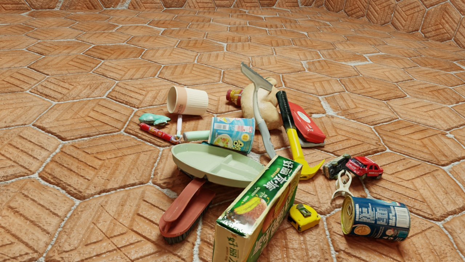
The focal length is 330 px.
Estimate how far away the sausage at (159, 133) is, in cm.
92.6
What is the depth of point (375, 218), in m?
0.619
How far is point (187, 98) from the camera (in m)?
1.000
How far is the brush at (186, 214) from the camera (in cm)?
64.3
